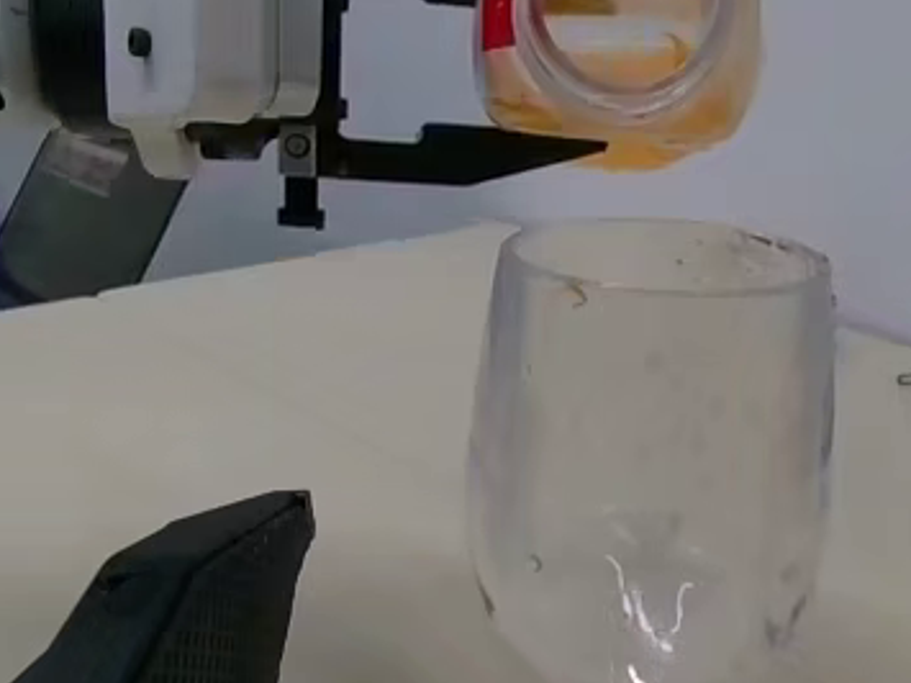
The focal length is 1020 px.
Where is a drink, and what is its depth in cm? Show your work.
Pixel: (640, 116)
Edges: (476, 28), (760, 28)
Span in the image = 760 - 476 = 284 px
Actual span ≈ 6.1 cm
Distance from the camera = focal length * actual span / span in the image = 1020 * 6.1 / 284 = 21.9 cm
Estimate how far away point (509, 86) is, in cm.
22.1
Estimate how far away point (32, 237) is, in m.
1.08
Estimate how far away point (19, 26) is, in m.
0.24
